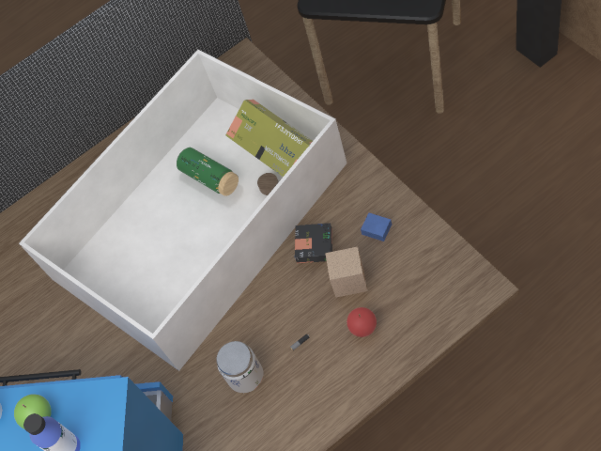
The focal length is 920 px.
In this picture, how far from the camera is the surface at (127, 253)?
209 centimeters
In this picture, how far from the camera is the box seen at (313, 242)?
199 centimeters
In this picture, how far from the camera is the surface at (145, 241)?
210 centimeters
